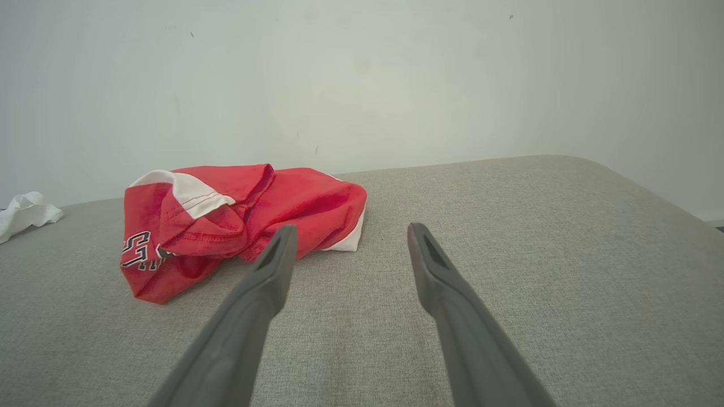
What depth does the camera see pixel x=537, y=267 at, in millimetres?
Its depth is about 228 millimetres.
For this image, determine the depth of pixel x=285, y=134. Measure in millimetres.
Close to 586 millimetres.
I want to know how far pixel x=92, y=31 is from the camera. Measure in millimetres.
Pixel x=92, y=31 sits about 493 millimetres away.
